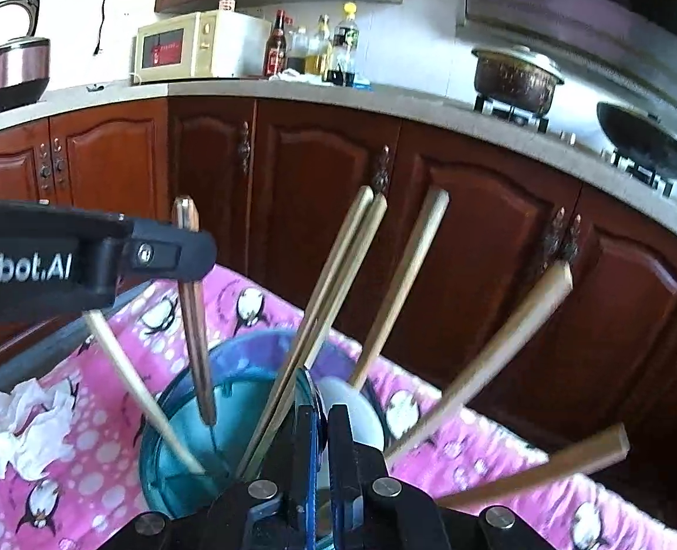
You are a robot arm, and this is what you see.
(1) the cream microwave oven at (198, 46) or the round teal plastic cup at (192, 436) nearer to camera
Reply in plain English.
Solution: Of the cream microwave oven at (198, 46) and the round teal plastic cup at (192, 436), the shallower in depth is the round teal plastic cup.
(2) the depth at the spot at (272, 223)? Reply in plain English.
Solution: In camera coordinates, the spot at (272, 223) has a depth of 101.6 cm.
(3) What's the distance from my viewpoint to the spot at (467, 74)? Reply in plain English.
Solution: Looking through the camera, the spot at (467, 74) is about 108.2 cm away.
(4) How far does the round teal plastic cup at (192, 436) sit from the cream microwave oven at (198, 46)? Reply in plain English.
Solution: Measured in 3D, the distance from the cream microwave oven at (198, 46) to the round teal plastic cup at (192, 436) is 139.6 cm.
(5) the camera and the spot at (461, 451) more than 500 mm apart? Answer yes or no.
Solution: no
